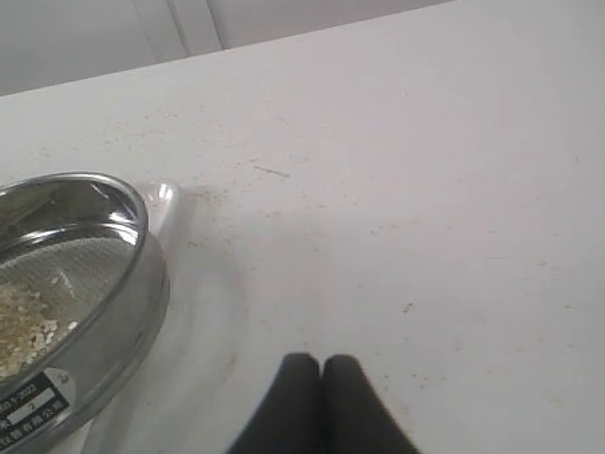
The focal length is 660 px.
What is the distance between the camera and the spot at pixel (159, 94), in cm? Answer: ~62.3 centimetres.
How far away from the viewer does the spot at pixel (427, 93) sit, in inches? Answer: ~20.3 inches.
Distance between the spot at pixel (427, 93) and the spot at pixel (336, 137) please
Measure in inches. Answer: ~3.4 inches.
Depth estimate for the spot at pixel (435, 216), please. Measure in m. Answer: ~0.392 metres.
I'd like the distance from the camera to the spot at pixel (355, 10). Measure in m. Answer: ~0.755 metres.
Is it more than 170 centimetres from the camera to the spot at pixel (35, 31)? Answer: No.
